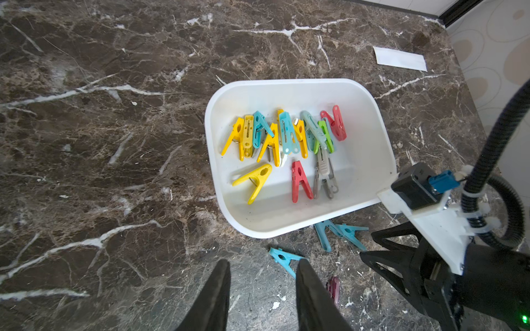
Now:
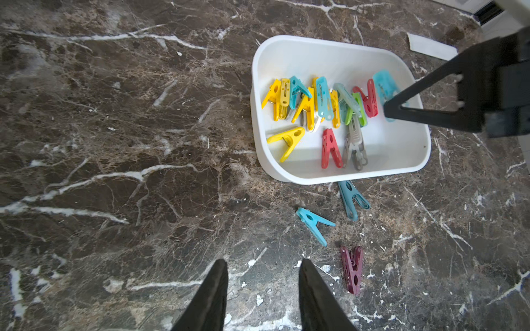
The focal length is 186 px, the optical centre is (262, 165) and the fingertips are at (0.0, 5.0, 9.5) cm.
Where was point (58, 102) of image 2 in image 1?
[1, 177]
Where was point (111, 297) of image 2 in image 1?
out of view
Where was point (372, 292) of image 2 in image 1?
[351, 320]
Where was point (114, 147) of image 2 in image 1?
[68, 215]
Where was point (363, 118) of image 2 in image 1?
[330, 145]
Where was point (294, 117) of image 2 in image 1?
[259, 155]
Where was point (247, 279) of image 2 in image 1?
out of view
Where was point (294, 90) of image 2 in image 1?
[258, 127]
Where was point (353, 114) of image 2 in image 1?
[320, 145]
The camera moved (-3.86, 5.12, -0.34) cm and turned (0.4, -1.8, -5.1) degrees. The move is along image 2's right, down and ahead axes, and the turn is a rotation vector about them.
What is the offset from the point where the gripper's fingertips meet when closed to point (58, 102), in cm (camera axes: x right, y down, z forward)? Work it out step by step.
Same point in image 1: (1, 177)
Lens distortion: small, but non-square pixels can throw off triangulation
Estimated depth ≈ 19.4 cm
Right of the camera ≈ -21.4 cm
Down from the camera ≈ -6.2 cm
Offset = (right, down, depth) − fingertips = (-21.4, -6.2, 19.4) − (0.0, 5.0, 9.5) = (-21.4, -11.2, 9.9) cm
If I closed now, would that point be between the fingertips? no
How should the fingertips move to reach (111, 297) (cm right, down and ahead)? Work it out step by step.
Same point in image 1: out of view, so can't triangulate
Estimated depth ≈ 17.8 cm
Right of the camera ≈ -14.5 cm
Down from the camera ≈ 11.9 cm
Offset = (right, down, depth) − fingertips = (-14.5, 11.9, 17.8) − (0.0, 5.0, 9.5) = (-14.5, 6.9, 8.3) cm
If I closed now, would that point be between the fingertips? no
